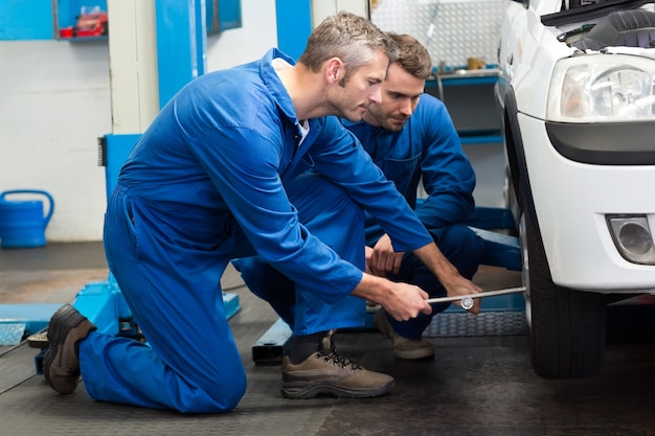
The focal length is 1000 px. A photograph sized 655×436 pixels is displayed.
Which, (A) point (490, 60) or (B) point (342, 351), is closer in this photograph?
(B) point (342, 351)

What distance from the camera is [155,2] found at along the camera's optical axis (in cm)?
366

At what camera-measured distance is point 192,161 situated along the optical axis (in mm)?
2689

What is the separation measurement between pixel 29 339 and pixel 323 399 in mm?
1077

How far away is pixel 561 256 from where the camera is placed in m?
2.13

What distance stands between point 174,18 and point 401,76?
1018 mm

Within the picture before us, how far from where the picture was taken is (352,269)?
2.63 metres

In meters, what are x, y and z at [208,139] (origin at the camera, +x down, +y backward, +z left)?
(-0.20, -2.55, 0.30)

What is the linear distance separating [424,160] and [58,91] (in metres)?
4.50

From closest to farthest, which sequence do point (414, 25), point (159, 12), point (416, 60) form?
point (416, 60) → point (159, 12) → point (414, 25)

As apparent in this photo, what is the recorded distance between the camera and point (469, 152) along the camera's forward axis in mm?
6684

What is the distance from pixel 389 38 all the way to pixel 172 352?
108 centimetres

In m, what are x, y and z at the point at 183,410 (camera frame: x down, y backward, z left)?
(0.55, -2.83, 0.41)

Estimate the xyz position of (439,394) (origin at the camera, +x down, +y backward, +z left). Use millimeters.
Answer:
(513, -2893, -327)

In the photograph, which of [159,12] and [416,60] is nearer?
[416,60]

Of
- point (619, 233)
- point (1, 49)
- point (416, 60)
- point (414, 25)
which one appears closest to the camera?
point (619, 233)

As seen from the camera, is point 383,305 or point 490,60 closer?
point 383,305

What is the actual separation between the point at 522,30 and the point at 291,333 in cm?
134

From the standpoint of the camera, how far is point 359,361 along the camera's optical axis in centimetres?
338

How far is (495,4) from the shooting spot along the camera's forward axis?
587 centimetres

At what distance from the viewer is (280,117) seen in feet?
8.64

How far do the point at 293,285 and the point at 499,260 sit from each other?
743mm

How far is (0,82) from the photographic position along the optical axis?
7.31 metres
